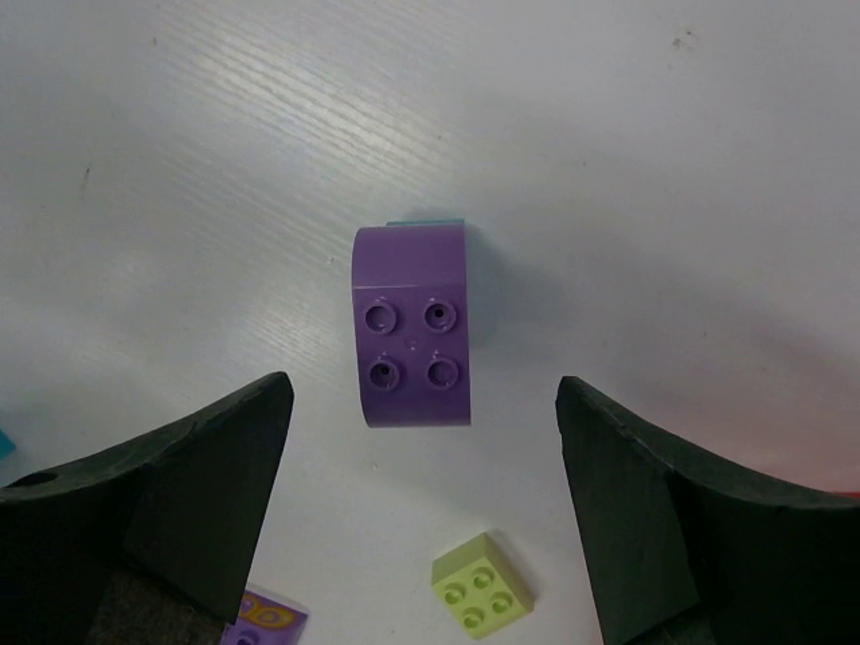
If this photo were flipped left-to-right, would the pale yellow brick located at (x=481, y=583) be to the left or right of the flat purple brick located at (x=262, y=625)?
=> Left
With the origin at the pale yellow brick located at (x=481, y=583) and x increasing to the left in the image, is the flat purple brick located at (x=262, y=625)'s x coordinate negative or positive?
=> Positive
